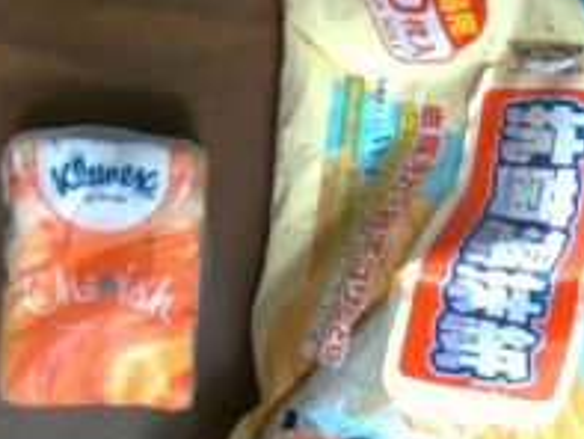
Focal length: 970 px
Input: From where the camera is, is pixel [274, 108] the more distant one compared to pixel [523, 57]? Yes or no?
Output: Yes
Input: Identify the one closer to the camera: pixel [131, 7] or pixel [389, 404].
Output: pixel [389, 404]
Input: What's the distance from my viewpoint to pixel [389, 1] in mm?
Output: Estimated at 262 mm.
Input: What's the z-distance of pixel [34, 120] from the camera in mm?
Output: The camera is 292 mm from pixel [34, 120].
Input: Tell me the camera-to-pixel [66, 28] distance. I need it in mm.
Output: Roughly 294 mm.
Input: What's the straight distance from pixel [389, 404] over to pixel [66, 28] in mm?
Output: Best guess: 143 mm.
